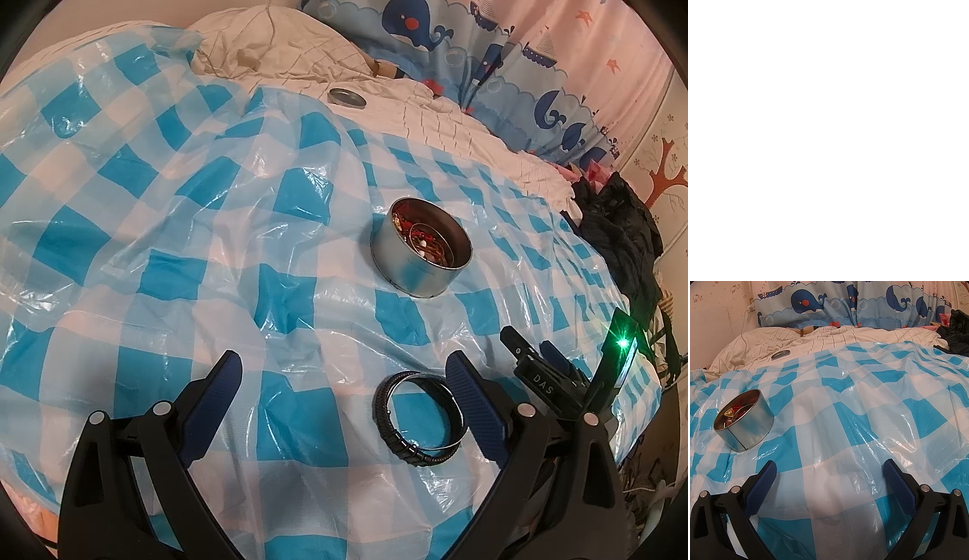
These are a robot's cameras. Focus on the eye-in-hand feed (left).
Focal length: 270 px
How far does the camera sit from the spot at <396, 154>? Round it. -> Estimated at 44 centimetres.
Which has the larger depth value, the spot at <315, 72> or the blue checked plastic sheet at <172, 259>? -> The spot at <315, 72> is the more distant one.
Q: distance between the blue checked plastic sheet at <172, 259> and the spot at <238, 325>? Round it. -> 9 centimetres
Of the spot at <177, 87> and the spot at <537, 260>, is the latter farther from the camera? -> Yes.
